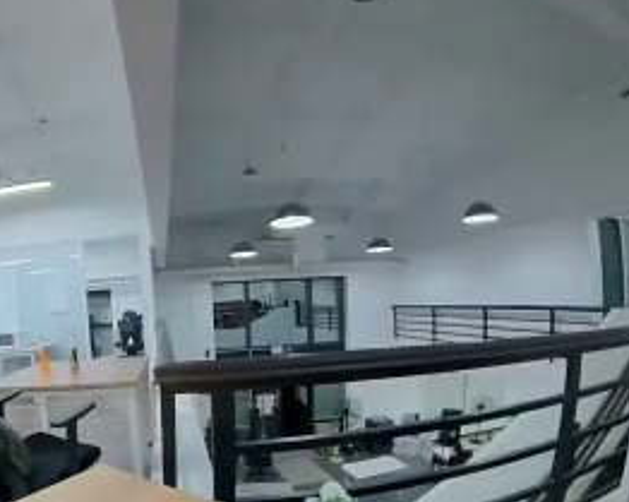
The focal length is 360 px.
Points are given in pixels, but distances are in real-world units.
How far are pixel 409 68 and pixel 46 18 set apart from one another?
3.475 meters

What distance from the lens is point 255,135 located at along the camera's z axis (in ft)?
16.114

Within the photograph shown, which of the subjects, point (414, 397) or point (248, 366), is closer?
point (248, 366)

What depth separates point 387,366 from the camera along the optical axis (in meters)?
1.020

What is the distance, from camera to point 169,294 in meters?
6.248

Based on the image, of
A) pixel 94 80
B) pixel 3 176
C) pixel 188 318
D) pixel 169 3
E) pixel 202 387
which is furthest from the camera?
pixel 188 318

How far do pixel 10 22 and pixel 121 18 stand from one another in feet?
7.463

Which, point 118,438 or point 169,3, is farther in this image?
point 118,438

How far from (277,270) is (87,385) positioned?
5.387 m

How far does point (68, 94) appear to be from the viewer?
10.626ft

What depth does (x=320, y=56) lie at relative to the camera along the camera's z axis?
12.004 ft

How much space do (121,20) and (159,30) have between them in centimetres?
14.4

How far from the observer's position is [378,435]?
1.069m

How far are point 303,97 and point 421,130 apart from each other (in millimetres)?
2018

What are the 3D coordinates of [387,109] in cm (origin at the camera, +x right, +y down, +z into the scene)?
(96.4, -173.2, 486.2)

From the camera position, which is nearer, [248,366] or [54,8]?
[248,366]

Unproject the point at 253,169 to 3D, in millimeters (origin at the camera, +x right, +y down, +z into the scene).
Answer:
(-866, -1252, 5663)

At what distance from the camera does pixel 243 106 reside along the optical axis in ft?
13.808

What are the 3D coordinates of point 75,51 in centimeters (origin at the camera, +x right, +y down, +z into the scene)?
(-192.8, -197.5, 274.6)

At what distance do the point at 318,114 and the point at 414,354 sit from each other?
412.5cm

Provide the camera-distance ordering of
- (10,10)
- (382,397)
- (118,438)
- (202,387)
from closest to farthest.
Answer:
1. (202,387)
2. (118,438)
3. (10,10)
4. (382,397)

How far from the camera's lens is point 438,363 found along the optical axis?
43.07 inches

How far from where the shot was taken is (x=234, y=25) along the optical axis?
2.979 meters
